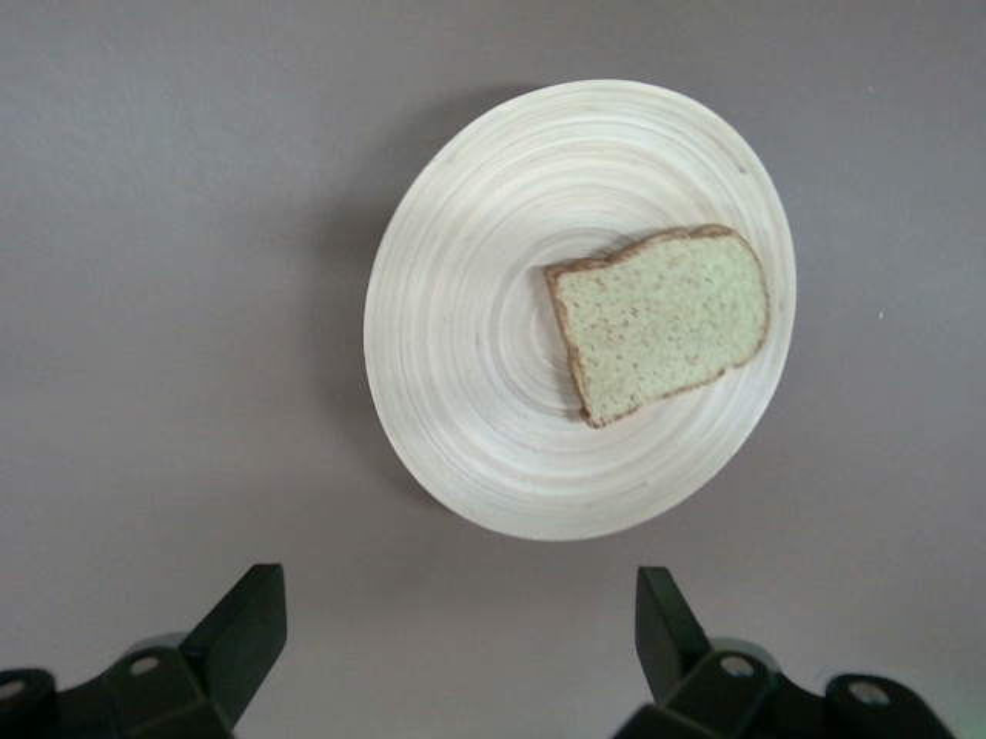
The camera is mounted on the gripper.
Measured in real life, the narrower of the bread and the plate at pixel x=573, y=170 is the bread.
From the bread at pixel x=666, y=314, the spot where the plate at pixel x=573, y=170 is lies, in the camera's frame, 7cm left, 9cm up and 3cm back.
